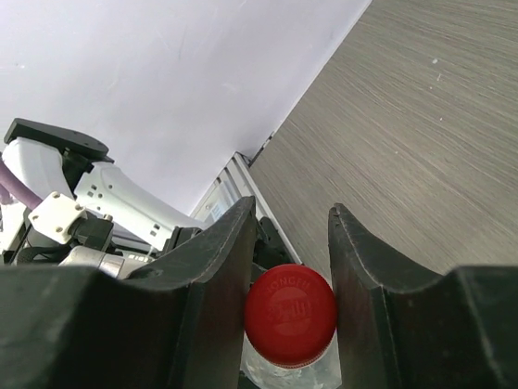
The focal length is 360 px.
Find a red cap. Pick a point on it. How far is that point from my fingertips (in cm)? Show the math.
Where the fingertips would meet: at (291, 209), depth ≈ 14.9 cm
Red cap: at (291, 310), depth ≈ 11.4 cm
Ahead = object depth − fingertip depth = 11.4 − 14.9 = -3.5 cm
Right of the fingertips ≈ 0.1 cm
Down from the fingertips ≈ 2.8 cm
Total distance = √(ahead² + right² + down²) = √((-3.5)² + 0.1² + 2.8²) = 4.5 cm
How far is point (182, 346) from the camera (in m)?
0.062
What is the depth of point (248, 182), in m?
0.728
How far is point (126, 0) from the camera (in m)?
0.568
